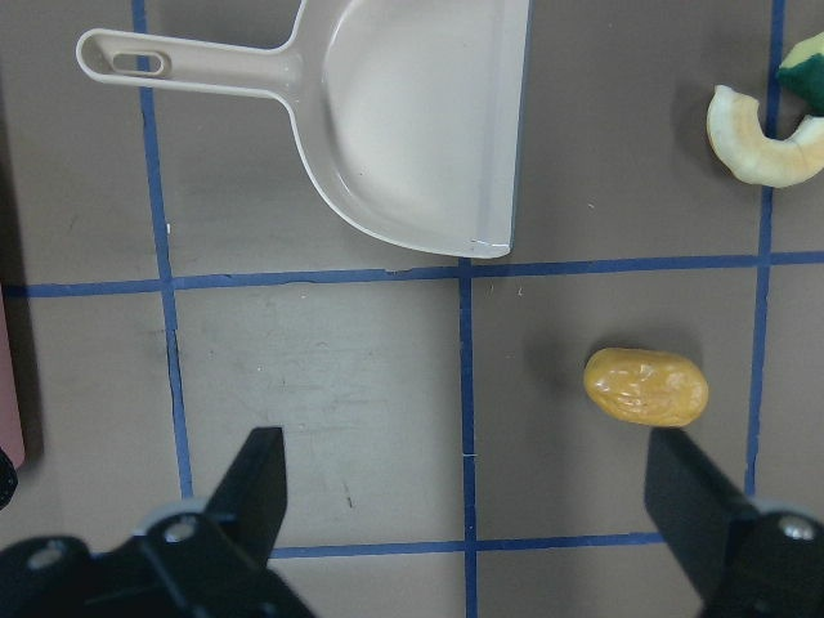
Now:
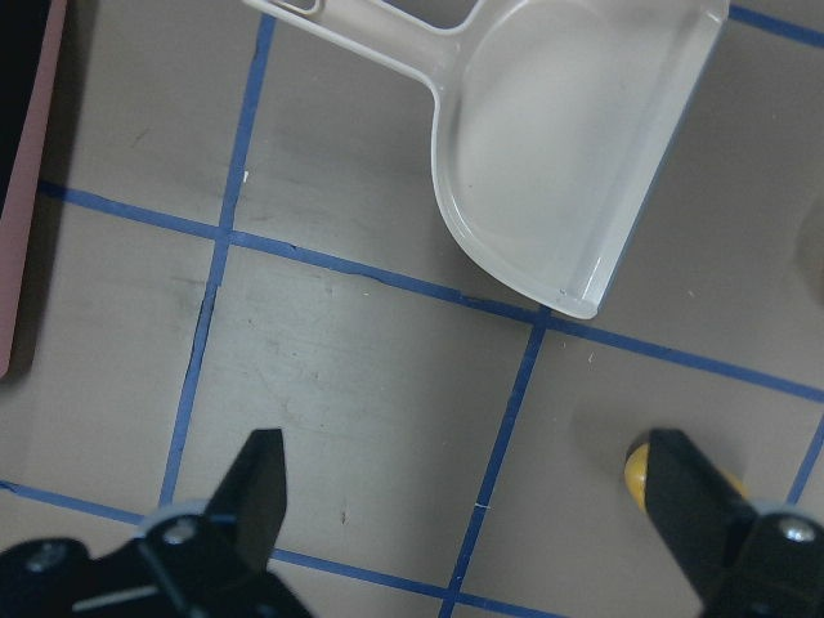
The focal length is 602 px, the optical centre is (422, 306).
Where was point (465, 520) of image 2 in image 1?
[459, 473]
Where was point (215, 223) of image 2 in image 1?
[156, 276]
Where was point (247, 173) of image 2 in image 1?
[169, 225]
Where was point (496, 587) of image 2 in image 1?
[509, 528]
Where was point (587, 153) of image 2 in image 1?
[451, 112]
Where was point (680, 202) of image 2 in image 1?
[551, 128]
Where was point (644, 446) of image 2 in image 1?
[595, 356]
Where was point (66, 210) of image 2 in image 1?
[32, 304]
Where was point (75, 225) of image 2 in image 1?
[43, 315]
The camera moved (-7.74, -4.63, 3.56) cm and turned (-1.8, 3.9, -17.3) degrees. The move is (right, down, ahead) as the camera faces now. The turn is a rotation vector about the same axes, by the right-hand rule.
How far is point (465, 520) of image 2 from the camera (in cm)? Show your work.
Same point in image 1: (459, 473)
Lens distortion: small
Corrected for the turn = (459, 473) rotated by (1.8, -3.9, 17.3) degrees = (370, 451)
Shift in x = 370 − 465 = -95 px
Pixels from centre = 370 − 422 = -52 px
Depth = (focal length × move right − pixels from centre × move ahead) / shift = (602 × (-7.74) − (-52) × 3.56) / (-95) = (-4659.48 − (-185.12)) / (-95) = -4474.36 / (-95) = 47.1 cm
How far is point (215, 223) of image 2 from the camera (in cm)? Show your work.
Same point in image 1: (156, 276)
Lens distortion: small
Corrected for the turn = (156, 276) rotated by (1.8, -3.9, 17.3) degrees = (130, 169)
Shift in x = 130 − 215 = -85 px
Pixels from centre = 130 − 422 = -292 px
Depth = (focal length × move right − pixels from centre × move ahead) / shift = (602 × (-7.74) − (-292) × 3.56) / (-85) = (-4659.48 − (-1039.52)) / (-85) = -3619.96 / (-85) = 42.6 cm
